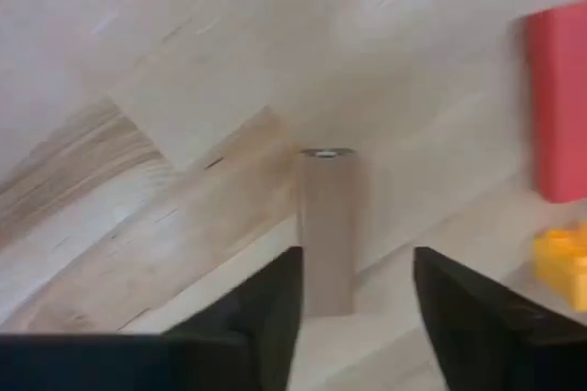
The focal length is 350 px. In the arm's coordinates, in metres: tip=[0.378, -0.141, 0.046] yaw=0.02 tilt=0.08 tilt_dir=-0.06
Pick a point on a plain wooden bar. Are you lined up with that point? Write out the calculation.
Plain wooden bar: at (328, 164)
Going straight down, the gripper lands at: (345, 213)
Offset right in the picture ≈ -0.007 m
Offset up in the picture ≈ 0.020 m
Picture right, in the arm's axes = (cos(yaw), sin(yaw)) = (cos(0.02), sin(0.02)) = (1.000, 0.020)
Picture up, in the arm's axes = (-sin(yaw), cos(yaw)) = (-0.020, 1.000)
Move = offset right * picture right + offset up * picture up = -0.007 * (1.000, 0.020) + 0.020 * (-0.020, 1.000) = (-0.007, 0.020) m
Target = tip + move = (0.378, -0.141) + (-0.007, 0.020) = (0.371, -0.121) m
Length of the move = sqrt((-0.007)^2 + 0.020^2) = 0.021 m
Lined up (within 0.02 m)? 0.021 >= 0.02, so no
